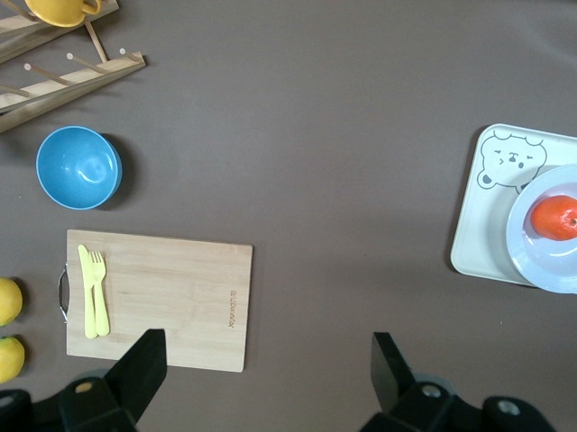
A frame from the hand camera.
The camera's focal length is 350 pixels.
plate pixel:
(527, 247)
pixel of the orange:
(554, 217)
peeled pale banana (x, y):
no peeled pale banana in this image
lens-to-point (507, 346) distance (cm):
63.8
